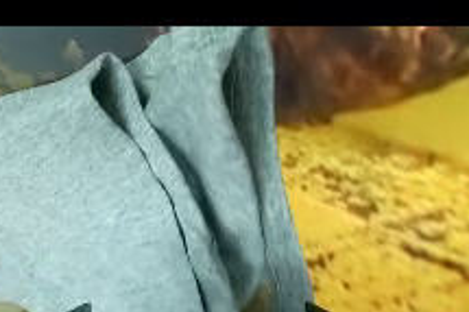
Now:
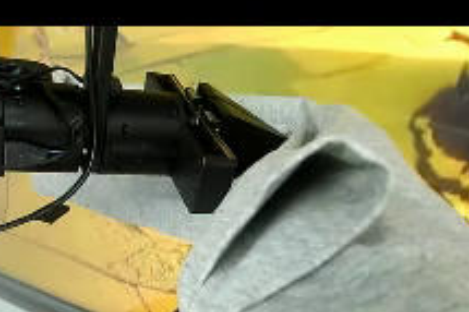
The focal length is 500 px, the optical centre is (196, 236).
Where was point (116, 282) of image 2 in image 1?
out of view
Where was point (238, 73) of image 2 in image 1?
out of view
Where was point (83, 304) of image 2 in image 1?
out of view
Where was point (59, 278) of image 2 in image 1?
out of view
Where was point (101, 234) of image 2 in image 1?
out of view
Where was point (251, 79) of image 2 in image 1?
out of view
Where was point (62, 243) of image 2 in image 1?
out of view
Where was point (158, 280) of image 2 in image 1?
out of view
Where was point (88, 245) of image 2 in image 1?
out of view
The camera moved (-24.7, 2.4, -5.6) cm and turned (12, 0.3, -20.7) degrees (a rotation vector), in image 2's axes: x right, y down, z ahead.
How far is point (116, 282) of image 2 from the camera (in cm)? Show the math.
Match in image 1: out of view, so can't triangulate
Estimated depth: about 61.1 cm
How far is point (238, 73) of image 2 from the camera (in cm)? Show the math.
Match in image 1: out of view, so can't triangulate
Estimated depth: about 46.6 cm
